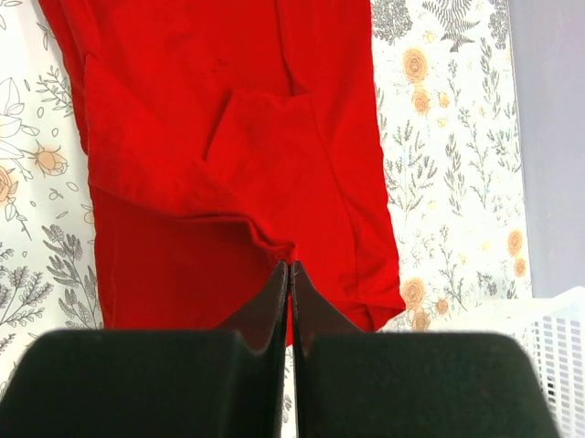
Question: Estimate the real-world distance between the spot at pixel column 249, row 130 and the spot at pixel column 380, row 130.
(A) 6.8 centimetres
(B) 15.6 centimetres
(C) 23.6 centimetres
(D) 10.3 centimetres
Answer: B

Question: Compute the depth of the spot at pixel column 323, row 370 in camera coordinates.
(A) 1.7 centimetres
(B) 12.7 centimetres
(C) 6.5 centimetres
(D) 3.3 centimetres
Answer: D

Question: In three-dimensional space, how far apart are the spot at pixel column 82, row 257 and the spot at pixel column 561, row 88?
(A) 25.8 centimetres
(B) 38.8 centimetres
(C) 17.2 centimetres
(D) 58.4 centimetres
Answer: D

